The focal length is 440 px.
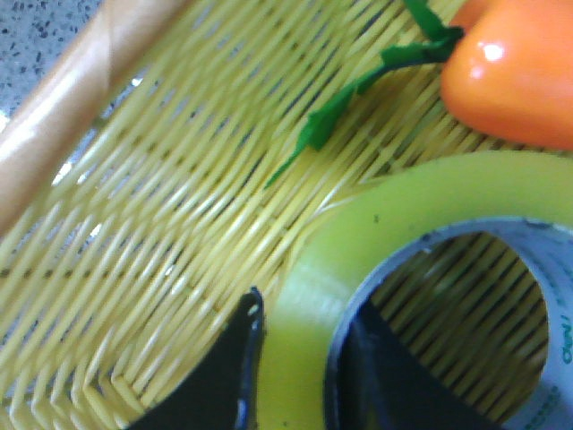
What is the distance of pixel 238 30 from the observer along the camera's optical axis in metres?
0.102

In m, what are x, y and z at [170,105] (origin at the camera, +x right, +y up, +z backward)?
(-0.028, 0.023, -0.102)

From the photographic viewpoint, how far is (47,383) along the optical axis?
0.407ft

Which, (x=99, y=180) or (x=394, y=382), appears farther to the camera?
(x=99, y=180)

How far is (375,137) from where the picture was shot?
0.482 ft

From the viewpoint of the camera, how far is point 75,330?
122mm

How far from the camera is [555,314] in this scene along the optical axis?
131mm

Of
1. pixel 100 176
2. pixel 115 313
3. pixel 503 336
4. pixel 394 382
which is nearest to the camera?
pixel 394 382

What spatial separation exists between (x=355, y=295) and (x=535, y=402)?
90mm

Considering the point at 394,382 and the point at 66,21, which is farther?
the point at 66,21

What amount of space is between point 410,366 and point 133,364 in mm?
99

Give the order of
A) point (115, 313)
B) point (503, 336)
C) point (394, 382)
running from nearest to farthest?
point (394, 382), point (115, 313), point (503, 336)

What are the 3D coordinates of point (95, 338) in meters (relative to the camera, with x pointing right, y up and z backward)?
(-0.057, -0.039, -0.130)

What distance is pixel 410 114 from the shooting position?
0.148 m

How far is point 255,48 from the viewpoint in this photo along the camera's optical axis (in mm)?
111

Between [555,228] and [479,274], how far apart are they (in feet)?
0.205

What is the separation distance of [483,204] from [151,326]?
0.106 m

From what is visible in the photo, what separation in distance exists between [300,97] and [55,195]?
0.073 m

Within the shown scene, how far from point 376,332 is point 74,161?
7.4 centimetres

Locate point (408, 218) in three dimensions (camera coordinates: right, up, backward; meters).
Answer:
(0.024, -0.003, -0.090)

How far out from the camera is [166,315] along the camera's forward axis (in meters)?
0.142

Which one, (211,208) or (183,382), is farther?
(211,208)

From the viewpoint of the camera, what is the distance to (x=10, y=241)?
0.302ft
